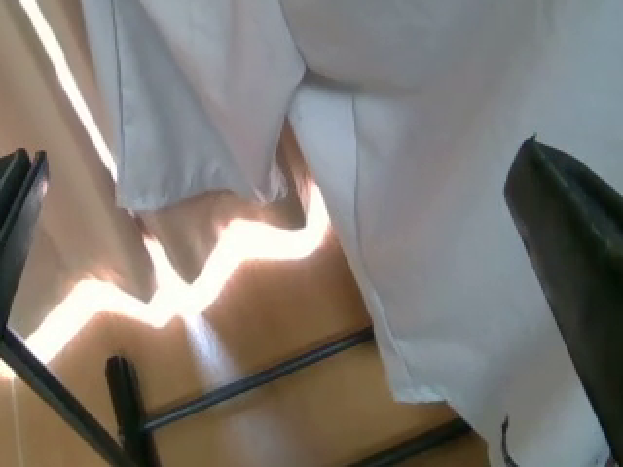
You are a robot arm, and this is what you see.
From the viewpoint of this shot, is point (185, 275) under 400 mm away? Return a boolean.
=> false
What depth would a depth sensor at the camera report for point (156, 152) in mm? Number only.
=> 723
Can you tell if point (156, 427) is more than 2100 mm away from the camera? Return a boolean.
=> false
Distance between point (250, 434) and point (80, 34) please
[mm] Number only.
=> 547
